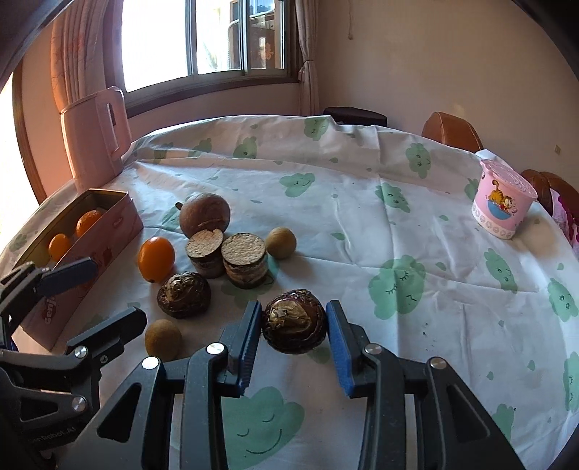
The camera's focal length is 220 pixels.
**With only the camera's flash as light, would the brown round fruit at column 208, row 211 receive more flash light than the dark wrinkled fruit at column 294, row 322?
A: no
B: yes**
A: no

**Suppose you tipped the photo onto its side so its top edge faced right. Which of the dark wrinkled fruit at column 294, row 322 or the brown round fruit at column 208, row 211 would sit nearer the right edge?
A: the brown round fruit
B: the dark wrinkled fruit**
A: the brown round fruit

